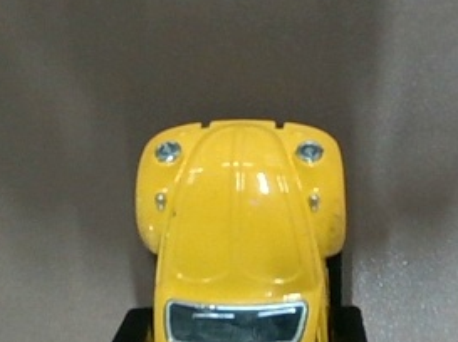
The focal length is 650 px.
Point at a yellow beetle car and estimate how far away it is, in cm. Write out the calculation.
Location: (237, 317)
Edges: (155, 310), (327, 310)
Span in pixels = 327 - 155 = 172 px
Physical span ≈ 3.4 cm
Distance from the camera = focal length × physical span / span in pixels = 650 × 3.4 / 172 = 12.8 cm
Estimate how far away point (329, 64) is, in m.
0.15
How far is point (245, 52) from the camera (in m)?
0.15
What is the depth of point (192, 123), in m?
0.15
